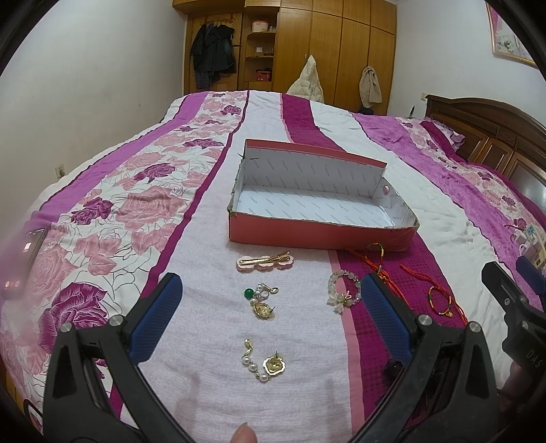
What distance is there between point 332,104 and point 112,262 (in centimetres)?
276.6

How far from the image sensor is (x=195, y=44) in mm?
2136

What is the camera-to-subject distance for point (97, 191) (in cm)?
33.0

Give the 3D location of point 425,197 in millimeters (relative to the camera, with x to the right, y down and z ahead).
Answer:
(403, -51, 429)

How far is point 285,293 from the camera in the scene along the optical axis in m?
0.206

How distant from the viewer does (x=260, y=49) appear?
88.89 inches

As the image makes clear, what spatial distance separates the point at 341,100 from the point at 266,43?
134.8cm

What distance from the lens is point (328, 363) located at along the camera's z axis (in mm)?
145

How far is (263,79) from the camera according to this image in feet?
7.628

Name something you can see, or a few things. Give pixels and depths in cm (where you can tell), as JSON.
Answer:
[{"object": "open pink box", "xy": [321, 235], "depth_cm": 24.9}, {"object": "phone", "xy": [23, 258]}, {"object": "pink-gold hair clip", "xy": [265, 261], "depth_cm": 23.7}, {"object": "bead bracelet", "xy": [343, 293]}]

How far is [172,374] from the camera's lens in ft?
0.405

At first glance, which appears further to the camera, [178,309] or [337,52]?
[337,52]

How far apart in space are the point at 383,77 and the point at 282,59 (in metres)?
1.345

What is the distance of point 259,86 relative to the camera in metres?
2.363

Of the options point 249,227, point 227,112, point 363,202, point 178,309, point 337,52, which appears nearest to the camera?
point 178,309

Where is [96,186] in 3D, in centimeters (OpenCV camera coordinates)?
(-38.4, -6.9, 34.4)

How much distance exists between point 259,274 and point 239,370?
0.109 meters
